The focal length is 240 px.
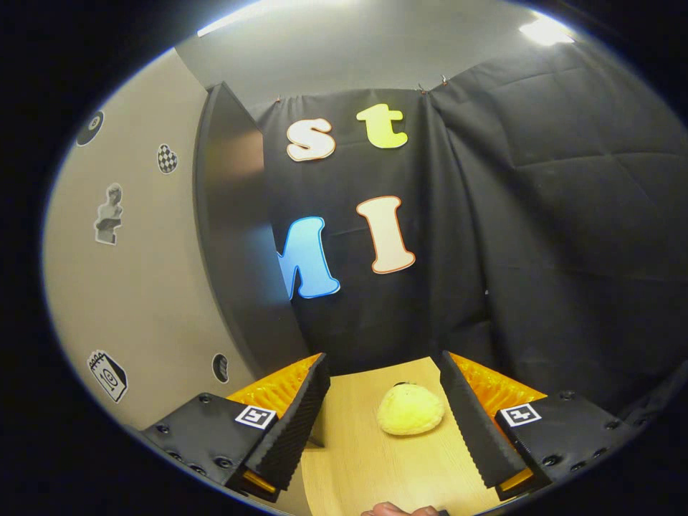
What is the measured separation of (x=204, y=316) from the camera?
0.810ft

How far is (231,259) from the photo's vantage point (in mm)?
331

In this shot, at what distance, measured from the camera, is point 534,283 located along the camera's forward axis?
20.28 inches

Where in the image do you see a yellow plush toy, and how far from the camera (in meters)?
(410, 410), 0.412 meters

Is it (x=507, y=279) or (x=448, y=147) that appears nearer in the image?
(x=507, y=279)

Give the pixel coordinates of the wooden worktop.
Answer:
[368, 472]

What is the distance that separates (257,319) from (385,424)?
41.5cm

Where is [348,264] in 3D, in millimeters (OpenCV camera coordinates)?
(16, 24, 805)

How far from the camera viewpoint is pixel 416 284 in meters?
0.82

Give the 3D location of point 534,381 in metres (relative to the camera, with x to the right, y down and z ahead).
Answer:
(0.635, 0.497, 0.470)

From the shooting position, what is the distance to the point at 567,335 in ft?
1.29

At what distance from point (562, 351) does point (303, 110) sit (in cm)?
142.3

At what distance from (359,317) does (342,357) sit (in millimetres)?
206

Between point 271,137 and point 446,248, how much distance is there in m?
0.85

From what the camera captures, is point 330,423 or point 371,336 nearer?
point 330,423

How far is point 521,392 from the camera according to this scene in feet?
0.21

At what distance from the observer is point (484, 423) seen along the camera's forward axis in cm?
5.2

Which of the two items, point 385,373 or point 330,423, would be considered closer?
point 330,423

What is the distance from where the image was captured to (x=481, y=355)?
2.339ft
